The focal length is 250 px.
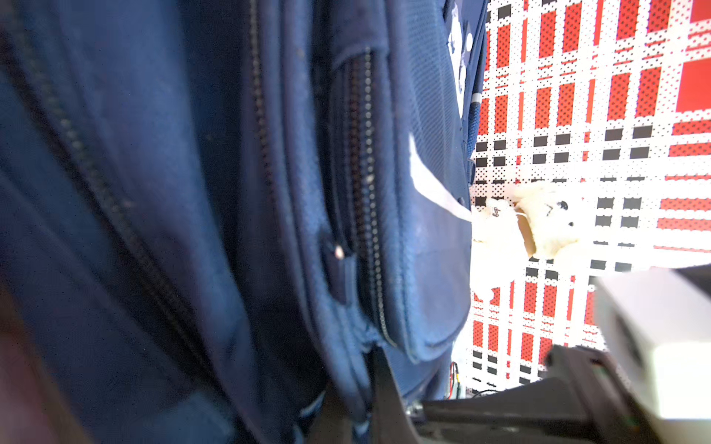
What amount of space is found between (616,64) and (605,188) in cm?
19.0

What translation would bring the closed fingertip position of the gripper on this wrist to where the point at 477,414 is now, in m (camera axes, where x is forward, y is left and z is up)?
(0.033, -0.063, -0.044)

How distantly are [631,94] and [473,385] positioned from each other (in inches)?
26.22

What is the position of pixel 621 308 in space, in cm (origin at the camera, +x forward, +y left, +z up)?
(8.1, -8.7, -2.8)

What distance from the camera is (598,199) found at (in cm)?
45.0

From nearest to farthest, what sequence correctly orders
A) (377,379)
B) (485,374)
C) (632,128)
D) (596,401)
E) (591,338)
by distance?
(377,379)
(596,401)
(632,128)
(591,338)
(485,374)

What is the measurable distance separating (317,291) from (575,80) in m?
0.593

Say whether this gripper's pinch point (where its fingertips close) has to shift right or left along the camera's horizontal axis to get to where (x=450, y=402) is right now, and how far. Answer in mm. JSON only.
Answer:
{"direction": "right", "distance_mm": 51}

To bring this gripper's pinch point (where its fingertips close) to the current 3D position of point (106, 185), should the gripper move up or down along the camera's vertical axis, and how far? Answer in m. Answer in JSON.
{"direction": "up", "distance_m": 0.057}

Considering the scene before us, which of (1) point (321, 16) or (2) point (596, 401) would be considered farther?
(2) point (596, 401)

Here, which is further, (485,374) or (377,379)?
(485,374)

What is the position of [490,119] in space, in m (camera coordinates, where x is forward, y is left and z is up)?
(0.514, -0.277, 0.193)

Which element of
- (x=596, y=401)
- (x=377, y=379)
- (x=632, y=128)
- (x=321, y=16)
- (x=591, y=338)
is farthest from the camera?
(x=591, y=338)

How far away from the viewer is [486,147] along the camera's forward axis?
52.8 centimetres

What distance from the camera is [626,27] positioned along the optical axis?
39.1 cm

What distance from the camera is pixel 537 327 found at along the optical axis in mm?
544

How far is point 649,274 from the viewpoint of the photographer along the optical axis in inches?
3.34

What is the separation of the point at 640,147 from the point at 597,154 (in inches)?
2.03

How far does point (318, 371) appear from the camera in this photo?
87 millimetres

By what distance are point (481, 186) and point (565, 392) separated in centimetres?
47.7

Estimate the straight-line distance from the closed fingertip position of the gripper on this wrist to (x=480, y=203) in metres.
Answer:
0.544

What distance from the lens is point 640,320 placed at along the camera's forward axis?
0.252ft

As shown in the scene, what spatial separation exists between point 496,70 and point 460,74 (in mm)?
328

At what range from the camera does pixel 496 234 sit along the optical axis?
443 millimetres

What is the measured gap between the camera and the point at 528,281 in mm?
535

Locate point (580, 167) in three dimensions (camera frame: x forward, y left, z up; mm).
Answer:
(455, -409, 88)

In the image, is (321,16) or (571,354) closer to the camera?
(321,16)
